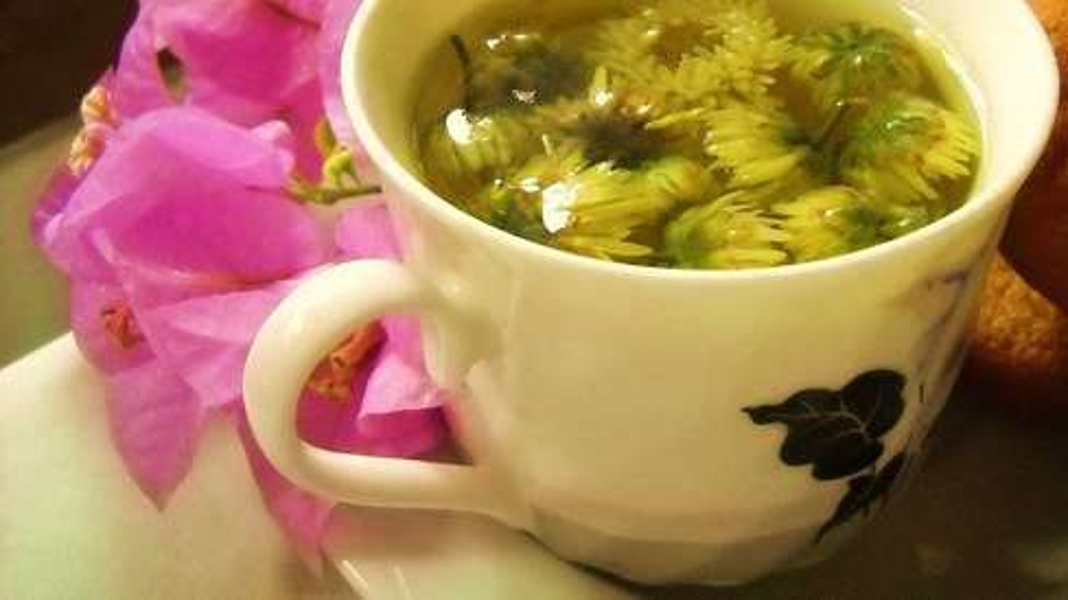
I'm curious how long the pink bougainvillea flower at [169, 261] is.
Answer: approximately 51 millimeters
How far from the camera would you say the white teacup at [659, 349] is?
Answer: approximately 238 millimeters
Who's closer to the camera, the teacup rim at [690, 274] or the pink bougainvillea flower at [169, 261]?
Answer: the teacup rim
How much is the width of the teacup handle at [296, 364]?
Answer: approximately 29 millimeters
